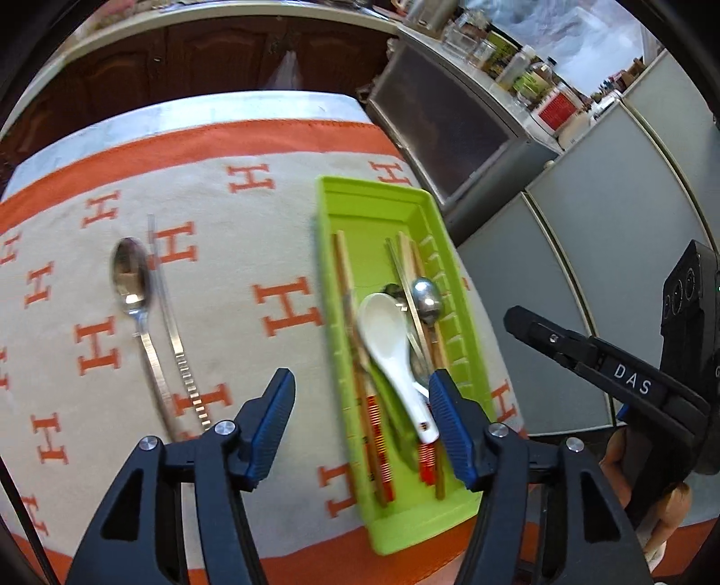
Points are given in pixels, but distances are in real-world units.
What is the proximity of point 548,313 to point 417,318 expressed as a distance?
0.44 m

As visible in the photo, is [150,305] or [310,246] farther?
[310,246]

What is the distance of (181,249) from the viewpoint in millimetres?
204

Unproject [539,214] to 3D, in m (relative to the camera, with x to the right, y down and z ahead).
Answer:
(0.386, -0.193, 0.474)

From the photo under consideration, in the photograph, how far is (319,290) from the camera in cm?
23.5

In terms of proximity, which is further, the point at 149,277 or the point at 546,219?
the point at 546,219

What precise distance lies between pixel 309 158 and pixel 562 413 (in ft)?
2.31

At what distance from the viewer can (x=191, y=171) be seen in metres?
0.23

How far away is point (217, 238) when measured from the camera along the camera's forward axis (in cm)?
21.9

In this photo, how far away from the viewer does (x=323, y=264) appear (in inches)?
9.09

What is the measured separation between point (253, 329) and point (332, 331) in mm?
62

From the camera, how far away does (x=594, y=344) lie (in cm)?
9.5

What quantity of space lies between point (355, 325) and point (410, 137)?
0.74 m

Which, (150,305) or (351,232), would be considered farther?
(351,232)

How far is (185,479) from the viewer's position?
0.06 metres

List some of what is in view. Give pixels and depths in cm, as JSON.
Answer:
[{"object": "green tray", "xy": [374, 212], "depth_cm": 27.6}, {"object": "metal chopstick", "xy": [173, 333], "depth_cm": 18.0}, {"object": "white ceramic spoon", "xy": [387, 329], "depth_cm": 22.5}, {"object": "metal spoon", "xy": [132, 279], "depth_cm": 16.6}]

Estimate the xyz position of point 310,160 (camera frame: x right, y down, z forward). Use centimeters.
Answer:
(-5.6, -17.0, 29.0)

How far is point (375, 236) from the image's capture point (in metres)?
0.28
